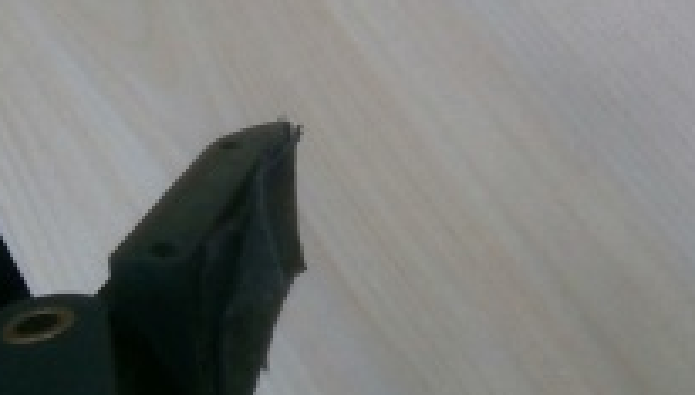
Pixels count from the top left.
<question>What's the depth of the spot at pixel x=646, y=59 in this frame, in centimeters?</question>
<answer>The depth is 16.8 cm.</answer>
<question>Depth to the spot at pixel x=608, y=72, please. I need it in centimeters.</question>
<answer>It's 17.0 cm away.</answer>
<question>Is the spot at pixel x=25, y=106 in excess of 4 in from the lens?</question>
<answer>yes</answer>
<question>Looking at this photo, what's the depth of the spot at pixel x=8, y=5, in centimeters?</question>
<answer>I'd estimate 22.8 cm.</answer>
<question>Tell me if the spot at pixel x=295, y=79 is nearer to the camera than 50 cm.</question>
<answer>yes</answer>
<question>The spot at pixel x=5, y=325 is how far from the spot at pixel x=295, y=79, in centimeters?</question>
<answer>I'd say 13.3 cm.</answer>
